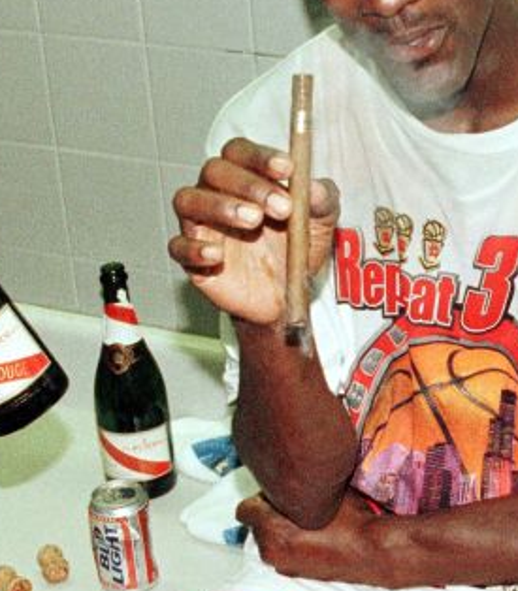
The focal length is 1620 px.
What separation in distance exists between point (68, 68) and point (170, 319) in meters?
0.42

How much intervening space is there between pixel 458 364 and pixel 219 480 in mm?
689

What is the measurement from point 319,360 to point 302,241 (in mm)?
339

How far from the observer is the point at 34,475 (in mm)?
2400

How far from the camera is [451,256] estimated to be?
1683 mm

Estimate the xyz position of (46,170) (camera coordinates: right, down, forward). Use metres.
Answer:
(-0.33, -0.19, 2.52)

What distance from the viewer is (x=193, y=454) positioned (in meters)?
2.36

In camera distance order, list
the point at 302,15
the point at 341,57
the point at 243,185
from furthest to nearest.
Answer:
the point at 302,15
the point at 341,57
the point at 243,185

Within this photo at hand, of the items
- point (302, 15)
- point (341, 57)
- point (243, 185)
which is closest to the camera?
point (243, 185)

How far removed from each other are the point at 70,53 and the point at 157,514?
692mm

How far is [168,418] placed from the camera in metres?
2.31

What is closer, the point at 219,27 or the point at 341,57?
the point at 341,57

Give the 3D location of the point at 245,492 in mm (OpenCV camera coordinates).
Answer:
(-18, 272, 2233)

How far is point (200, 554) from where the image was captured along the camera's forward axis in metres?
2.15

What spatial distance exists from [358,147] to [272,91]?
124mm

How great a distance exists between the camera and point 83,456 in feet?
8.02

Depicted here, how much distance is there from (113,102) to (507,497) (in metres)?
1.01

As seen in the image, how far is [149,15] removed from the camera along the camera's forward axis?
2300mm

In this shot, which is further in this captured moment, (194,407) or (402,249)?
(194,407)

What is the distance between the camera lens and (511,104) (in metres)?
1.60

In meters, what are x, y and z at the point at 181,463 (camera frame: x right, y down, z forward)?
(-0.11, 0.25, 2.35)

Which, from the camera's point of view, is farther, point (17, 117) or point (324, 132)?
point (17, 117)

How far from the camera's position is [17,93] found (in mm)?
2479
